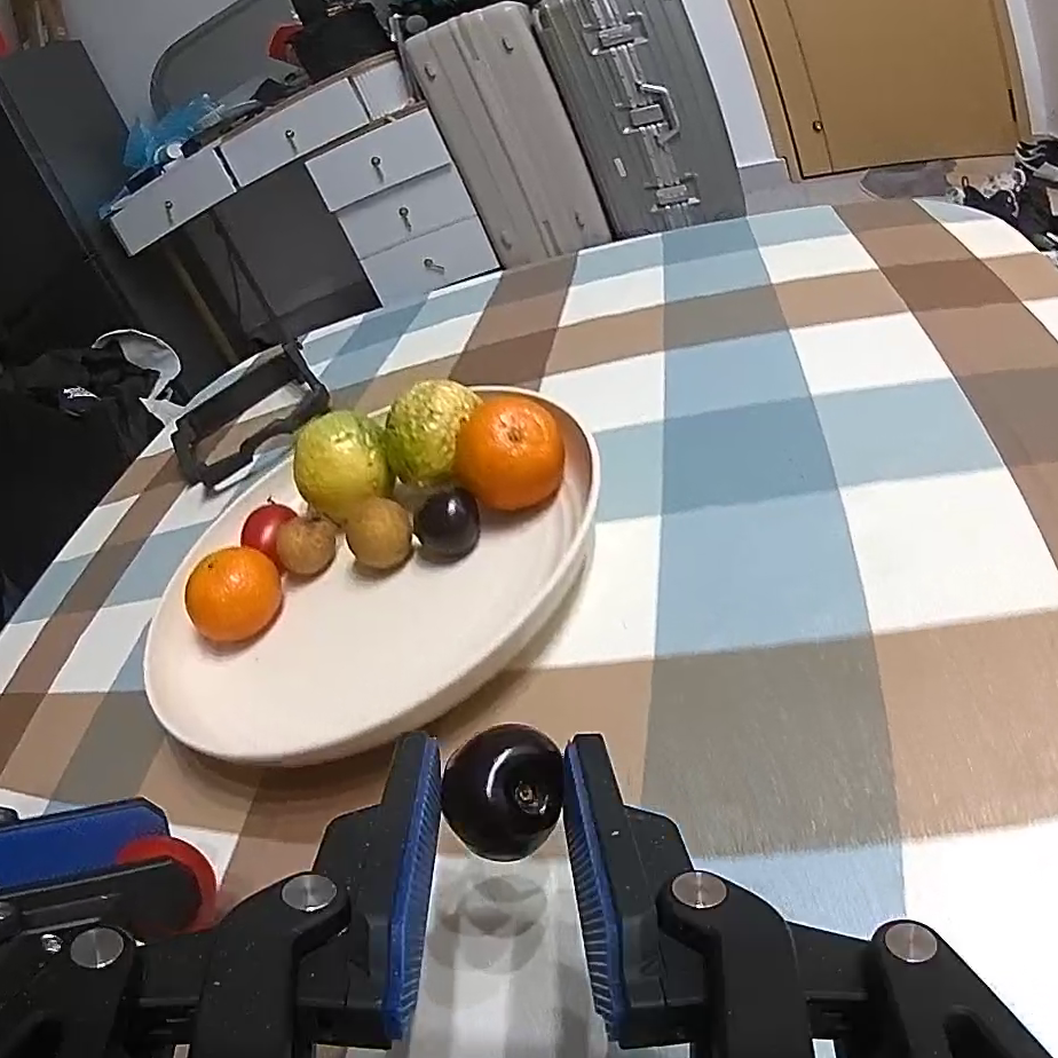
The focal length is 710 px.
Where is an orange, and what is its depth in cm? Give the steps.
Position in the image: (512, 455)
Endpoints: (509, 395), (509, 510)
Span in the image = 510 - 395 = 115 px
Physical span ~ 4.4 cm
Depth = focal length * physical span / span in the image = 710 * 4.4 / 115 = 27.2 cm
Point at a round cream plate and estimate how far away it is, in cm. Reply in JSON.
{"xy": [365, 656], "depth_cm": 24.9}
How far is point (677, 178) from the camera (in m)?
1.431
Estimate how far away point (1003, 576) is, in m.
0.171
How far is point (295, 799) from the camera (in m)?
0.216
